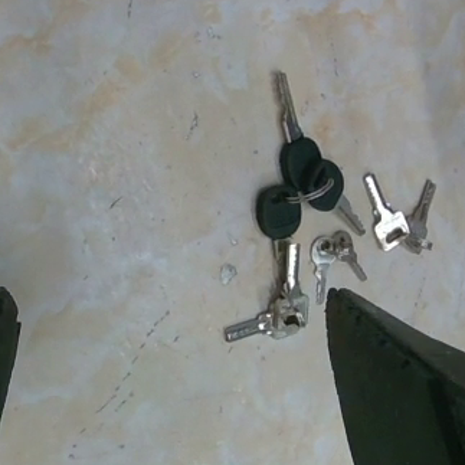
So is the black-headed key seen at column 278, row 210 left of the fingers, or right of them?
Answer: right
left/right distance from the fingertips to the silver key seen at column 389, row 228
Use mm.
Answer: right 112 millimetres
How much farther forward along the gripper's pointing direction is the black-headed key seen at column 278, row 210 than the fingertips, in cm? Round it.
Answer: 9 centimetres
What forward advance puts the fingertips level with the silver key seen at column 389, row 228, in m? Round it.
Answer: 0.11 metres
